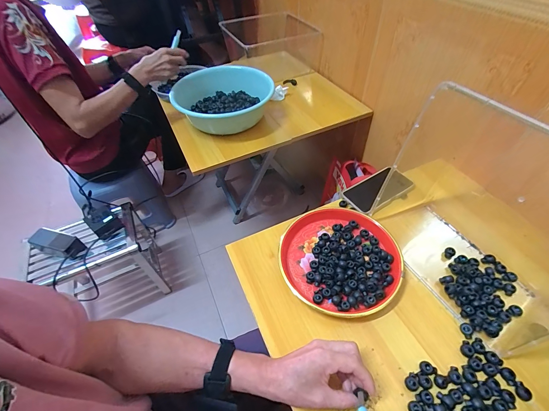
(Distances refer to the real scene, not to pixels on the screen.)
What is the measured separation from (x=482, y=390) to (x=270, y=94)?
2.485 feet

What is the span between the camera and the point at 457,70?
59.2 cm

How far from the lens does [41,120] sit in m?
0.741

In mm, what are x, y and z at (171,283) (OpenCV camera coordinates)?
(-386, 293, 1012)

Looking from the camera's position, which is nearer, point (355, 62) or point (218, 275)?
point (355, 62)

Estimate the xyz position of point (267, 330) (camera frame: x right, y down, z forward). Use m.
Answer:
(-0.011, 0.209, 0.446)

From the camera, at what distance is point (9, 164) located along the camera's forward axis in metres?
1.727

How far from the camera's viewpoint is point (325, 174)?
116.9cm

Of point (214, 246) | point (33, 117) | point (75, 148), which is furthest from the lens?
point (214, 246)

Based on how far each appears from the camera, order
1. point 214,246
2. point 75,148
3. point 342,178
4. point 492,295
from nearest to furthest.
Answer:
point 492,295
point 75,148
point 342,178
point 214,246

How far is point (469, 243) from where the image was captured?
525 millimetres

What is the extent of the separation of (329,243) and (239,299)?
1.801ft

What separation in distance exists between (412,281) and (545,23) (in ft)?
1.557

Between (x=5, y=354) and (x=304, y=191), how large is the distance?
1.096 m

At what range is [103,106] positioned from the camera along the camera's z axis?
0.684 metres

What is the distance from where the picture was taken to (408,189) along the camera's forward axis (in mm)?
612

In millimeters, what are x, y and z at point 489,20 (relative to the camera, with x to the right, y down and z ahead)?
(402, -346, 502)

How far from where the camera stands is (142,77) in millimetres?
727

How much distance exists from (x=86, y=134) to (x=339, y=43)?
2.718ft

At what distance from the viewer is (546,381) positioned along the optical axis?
0.380m

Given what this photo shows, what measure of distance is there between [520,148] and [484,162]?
0.073 meters

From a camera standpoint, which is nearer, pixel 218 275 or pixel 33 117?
pixel 33 117

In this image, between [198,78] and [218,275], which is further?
[218,275]
